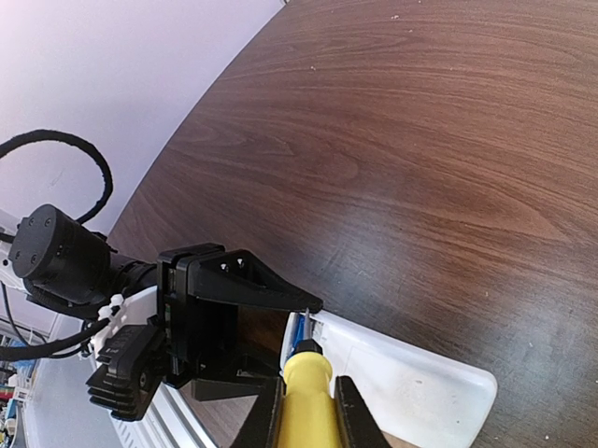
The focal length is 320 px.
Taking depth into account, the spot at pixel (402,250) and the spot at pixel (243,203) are 18.7 centimetres apart.
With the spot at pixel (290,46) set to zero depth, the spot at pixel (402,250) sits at -25.9 centimetres.
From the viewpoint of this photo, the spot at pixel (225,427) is 22.5 centimetres away.
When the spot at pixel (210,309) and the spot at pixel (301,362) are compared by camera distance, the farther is the spot at pixel (210,309).
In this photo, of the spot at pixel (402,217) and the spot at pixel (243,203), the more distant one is the spot at pixel (243,203).
